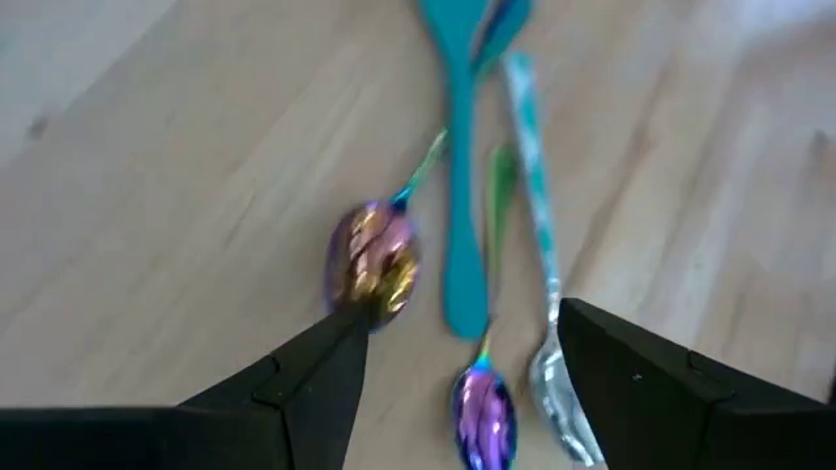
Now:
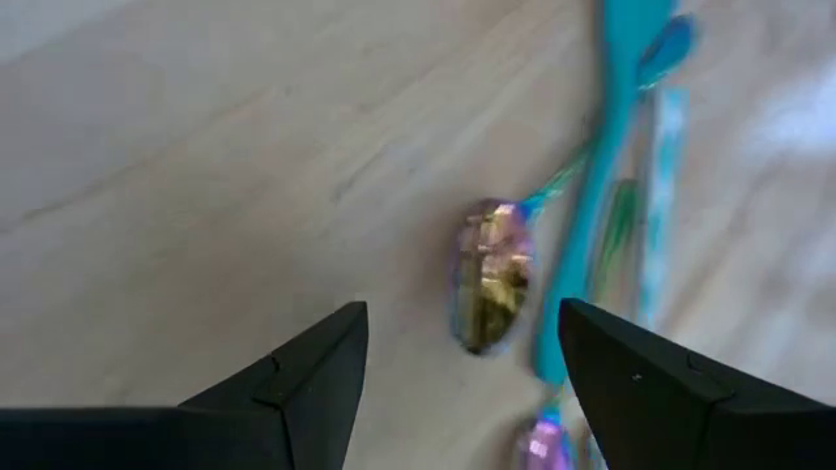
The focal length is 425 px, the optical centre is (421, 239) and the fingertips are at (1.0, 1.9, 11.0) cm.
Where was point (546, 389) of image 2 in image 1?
[472, 346]
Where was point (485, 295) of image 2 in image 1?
[364, 289]
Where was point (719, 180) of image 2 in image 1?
[602, 114]
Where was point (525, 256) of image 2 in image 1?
[407, 241]
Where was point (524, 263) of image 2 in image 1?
[407, 246]
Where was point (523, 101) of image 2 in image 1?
[372, 110]
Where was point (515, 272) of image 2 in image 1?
[398, 258]
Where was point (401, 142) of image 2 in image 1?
[271, 184]
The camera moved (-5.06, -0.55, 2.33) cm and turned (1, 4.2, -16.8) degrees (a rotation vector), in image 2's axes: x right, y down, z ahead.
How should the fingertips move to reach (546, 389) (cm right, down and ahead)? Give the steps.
Match in image 1: (472, 346)
Lens distortion: small
Corrected for the turn = (472, 346) rotated by (-1, -4.2, 16.8) degrees = (407, 359)
Parallax in x = 407 − 546 = -139 px
Pixels from centre = 407 − 421 = -14 px
Depth = (focal length × move right − pixels from centre × move ahead) ÷ parallax = (425 × (-5.06) − (-14) × 2.33) ÷ (-139) = (-2150.5 − (-32.62)) ÷ (-139) = -2117.88 ÷ (-139) = 15.2 cm
Right of the camera = (x − centre x) × depth ÷ focal length = (546 − 421) × 15.2 ÷ 425 = 4.5 cm
Down from the camera = (y − centre y) × depth ÷ focal length = (389 − 239) × 15.2 ÷ 425 = 5.4 cm
From the fingertips = (right, down, depth) − fingertips = (4.5, 5.4, 15.2) − (1.0, 1.9, 11.0) = (3.5, 3.5, 4.2) cm
Would the fingertips close on that exact spot? no
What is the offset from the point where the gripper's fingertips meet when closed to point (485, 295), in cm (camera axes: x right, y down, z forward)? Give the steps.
Match in image 1: (364, 289)
Lens distortion: small
Corrected for the turn = (364, 289) rotated by (-1, -4.2, 16.8) degrees = (319, 274)
Parallax in x = 319 − 485 = -166 px
Pixels from centre = 319 − 421 = -102 px
Depth = (focal length × move right − pixels from centre × move ahead) ÷ parallax = (425 × (-5.06) − (-102) × 2.33) ÷ (-166) = (-2150.5 − (-237.66)) ÷ (-166) = -1912.84 ÷ (-166) = 11.5 cm
Right of the camera = (x − centre x) × depth ÷ focal length = (485 − 421) × 11.5 ÷ 425 = 1.7 cm
Down from the camera = (y − centre y) × depth ÷ focal length = (295 − 239) × 11.5 ÷ 425 = 1.5 cm
From the fingertips = (right, down, depth) − fingertips = (1.7, 1.5, 11.5) − (1.0, 1.9, 11.0) = (0.7, -0.4, 0.5) cm
Would the fingertips close on that exact spot? maybe
